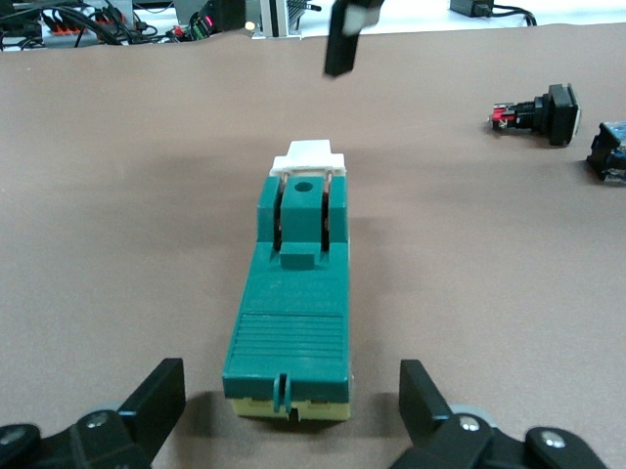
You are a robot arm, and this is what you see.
Between the load switch @ (293, 313) and the spot at (204, 381), the distance is 2.0 inches.
In this photo, of the spot at (340, 329) and the spot at (555, 352), the more distant one is the spot at (555, 352).
The scene depth at the load switch @ (293, 313) is 5.6 inches.
Measured from the camera, the spot at (284, 78) is 18.3 inches away.
Seen from the camera, of the spot at (110, 183) and the spot at (204, 381) the further one is the spot at (110, 183).
